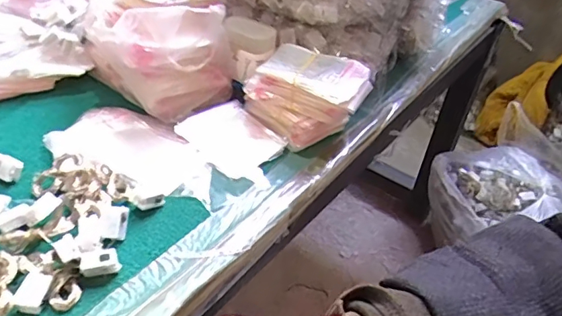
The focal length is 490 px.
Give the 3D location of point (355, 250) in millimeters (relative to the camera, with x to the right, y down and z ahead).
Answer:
(180, 225, 1204)

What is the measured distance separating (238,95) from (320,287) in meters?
0.66

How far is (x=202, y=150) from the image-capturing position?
52.4 cm

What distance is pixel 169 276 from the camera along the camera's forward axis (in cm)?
40.1

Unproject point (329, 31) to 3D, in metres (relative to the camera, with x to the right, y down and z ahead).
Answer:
(0.058, -0.153, 0.601)

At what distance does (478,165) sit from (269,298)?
0.54 m

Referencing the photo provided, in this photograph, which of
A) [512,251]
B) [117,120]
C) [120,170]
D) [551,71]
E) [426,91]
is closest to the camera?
[512,251]

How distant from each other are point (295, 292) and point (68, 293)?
2.580ft

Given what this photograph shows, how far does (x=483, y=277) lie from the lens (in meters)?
0.29

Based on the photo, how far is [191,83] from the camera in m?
0.56

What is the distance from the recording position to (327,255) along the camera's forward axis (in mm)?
1181

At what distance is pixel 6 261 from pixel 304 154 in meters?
0.30

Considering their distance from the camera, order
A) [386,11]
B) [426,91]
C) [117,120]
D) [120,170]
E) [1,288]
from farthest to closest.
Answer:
[426,91] → [386,11] → [117,120] → [120,170] → [1,288]

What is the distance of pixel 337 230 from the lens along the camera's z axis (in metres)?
1.27

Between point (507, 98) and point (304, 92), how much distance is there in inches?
46.82

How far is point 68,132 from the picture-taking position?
0.51m

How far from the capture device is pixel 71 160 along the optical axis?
0.46 meters

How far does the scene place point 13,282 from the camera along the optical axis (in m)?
0.37

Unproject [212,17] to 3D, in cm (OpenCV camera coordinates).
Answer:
(-7.5, -15.4, 54.1)

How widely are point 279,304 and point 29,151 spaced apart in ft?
2.39

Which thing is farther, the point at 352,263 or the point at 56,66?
the point at 352,263

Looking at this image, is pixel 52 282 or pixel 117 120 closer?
pixel 52 282

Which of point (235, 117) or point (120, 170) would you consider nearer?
point (120, 170)
